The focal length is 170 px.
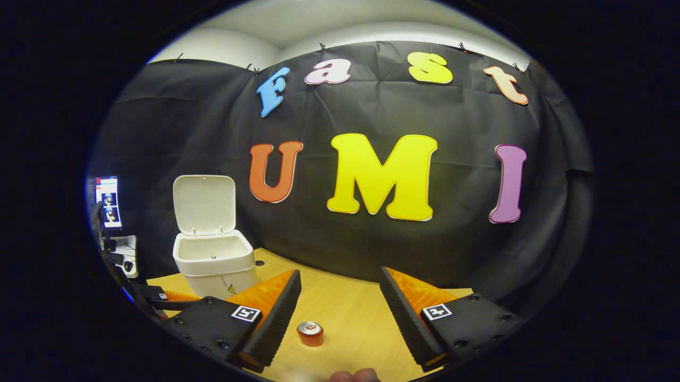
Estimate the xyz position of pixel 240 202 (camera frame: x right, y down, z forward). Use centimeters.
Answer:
(-51.6, 3.9, 76.4)

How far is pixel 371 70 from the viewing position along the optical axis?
0.520 m

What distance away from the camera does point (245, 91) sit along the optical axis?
77.3 cm

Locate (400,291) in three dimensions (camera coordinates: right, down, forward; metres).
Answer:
(0.042, 0.076, 0.096)

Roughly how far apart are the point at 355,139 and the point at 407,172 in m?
0.217

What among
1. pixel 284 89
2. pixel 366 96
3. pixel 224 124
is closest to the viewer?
pixel 366 96

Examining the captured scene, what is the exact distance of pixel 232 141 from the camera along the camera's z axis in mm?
786

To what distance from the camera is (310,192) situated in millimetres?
621

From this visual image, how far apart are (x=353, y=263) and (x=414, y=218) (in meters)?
0.305

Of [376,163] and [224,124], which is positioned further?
[224,124]

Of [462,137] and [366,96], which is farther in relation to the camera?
[366,96]

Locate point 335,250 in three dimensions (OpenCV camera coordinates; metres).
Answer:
(-0.022, 0.234, 0.612)

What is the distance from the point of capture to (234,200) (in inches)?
17.27

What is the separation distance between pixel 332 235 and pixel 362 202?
17.9 centimetres

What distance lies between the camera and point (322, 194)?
604mm

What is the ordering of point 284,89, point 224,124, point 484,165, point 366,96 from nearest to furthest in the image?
point 484,165, point 366,96, point 284,89, point 224,124

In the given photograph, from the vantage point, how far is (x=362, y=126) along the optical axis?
0.540 meters

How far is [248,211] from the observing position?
0.751 meters

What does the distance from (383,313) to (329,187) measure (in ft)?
1.742

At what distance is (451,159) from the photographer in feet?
1.417

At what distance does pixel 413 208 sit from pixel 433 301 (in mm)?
446

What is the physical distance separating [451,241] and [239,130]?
1154 mm

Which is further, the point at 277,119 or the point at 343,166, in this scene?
the point at 277,119
